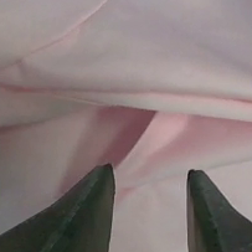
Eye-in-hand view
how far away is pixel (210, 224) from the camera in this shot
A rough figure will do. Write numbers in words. Ninety-eight millimetres.
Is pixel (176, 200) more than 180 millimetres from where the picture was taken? Yes.
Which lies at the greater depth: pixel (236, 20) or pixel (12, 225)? Pixel (236, 20).
